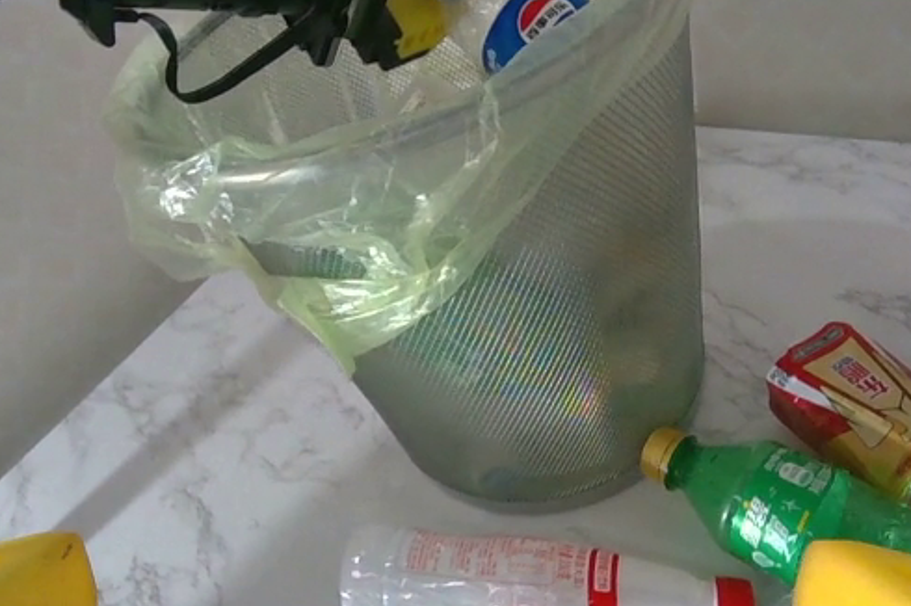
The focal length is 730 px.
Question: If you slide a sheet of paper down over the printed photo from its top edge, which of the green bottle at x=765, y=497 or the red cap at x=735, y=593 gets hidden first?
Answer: The green bottle.

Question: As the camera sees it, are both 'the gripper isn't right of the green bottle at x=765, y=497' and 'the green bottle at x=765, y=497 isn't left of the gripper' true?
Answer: Yes.

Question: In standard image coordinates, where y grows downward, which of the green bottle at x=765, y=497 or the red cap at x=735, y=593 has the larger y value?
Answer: The red cap.

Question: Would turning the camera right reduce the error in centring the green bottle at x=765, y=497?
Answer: Yes.

